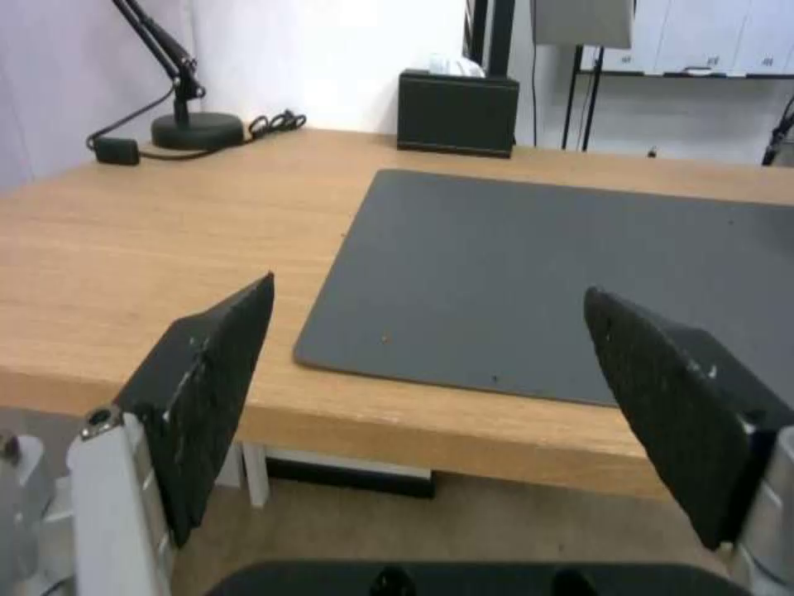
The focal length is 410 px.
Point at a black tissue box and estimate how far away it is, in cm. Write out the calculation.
Location: (457, 112)
Endpoints: (398, 108), (516, 118)
Size in the image = √((516 − 398)² + (118 − 108)²) = 118 px
Physical size ≈ 19.7 cm
Depth = focal length × physical size ÷ size in the image = 410 × 19.7 ÷ 118 = 68.4 cm
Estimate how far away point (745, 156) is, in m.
2.80
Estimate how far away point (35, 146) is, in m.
0.84
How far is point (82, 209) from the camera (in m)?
0.42
